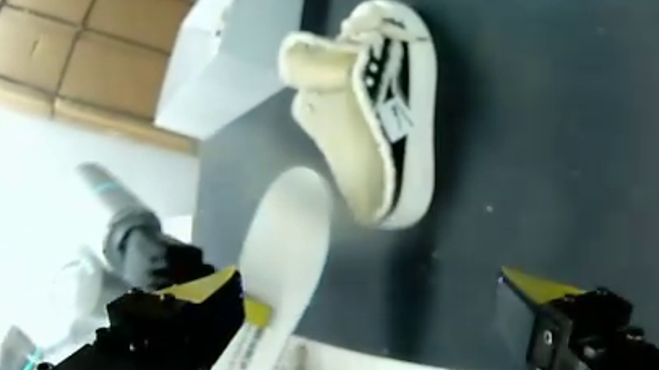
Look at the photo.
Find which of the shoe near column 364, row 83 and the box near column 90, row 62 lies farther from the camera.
the box
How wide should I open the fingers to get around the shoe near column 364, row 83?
around 5.0 inches
